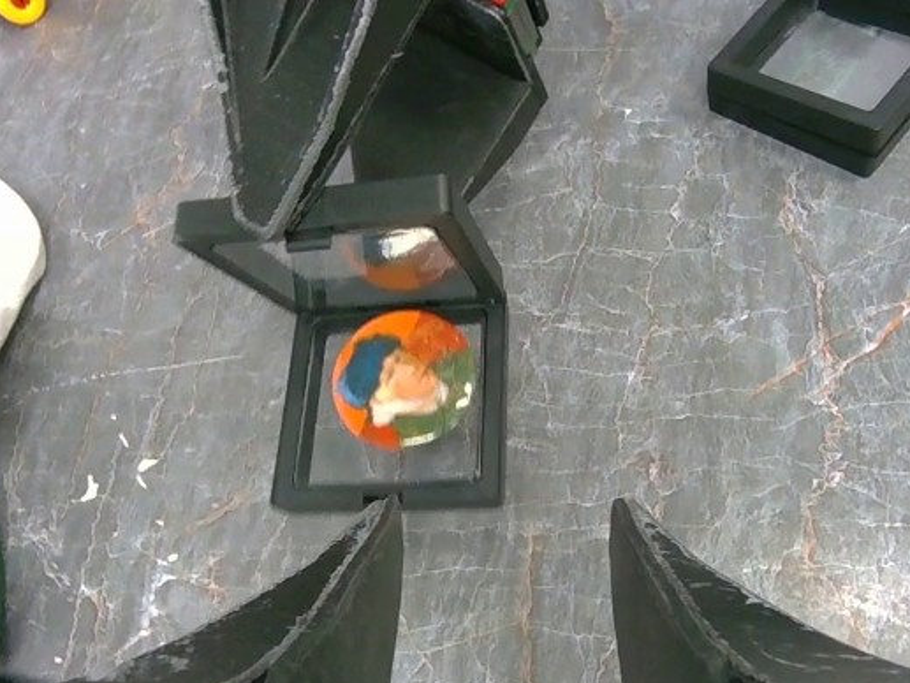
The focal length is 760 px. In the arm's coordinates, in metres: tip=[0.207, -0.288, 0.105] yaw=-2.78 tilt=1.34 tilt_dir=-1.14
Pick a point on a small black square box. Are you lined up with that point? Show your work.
Small black square box: at (849, 131)
Spot straight below the gripper: (593, 615)
Gap right in the picture ≈ 0.099 m
Gap up in the picture ≈ 0.152 m
Picture right, in the arm's axes = (cos(yaw), sin(yaw)) = (cos(-2.78), sin(-2.78)) = (-0.935, -0.354)
Picture up, in the arm's axes = (-sin(yaw), cos(yaw)) = (0.354, -0.935)
Move = gap right × picture right + gap up × picture up = 0.099 × (-0.935, -0.354) + 0.152 × (0.354, -0.935) = (-0.039, -0.177) m
Goal = tip + move = (0.207, -0.288) + (-0.039, -0.177) = (0.168, -0.465) m
Distance to move = √((-0.039)² + (-0.177)²) = 0.181 m
Lined up (within 0.02 m)? 0.181 ≥ 0.02, so no
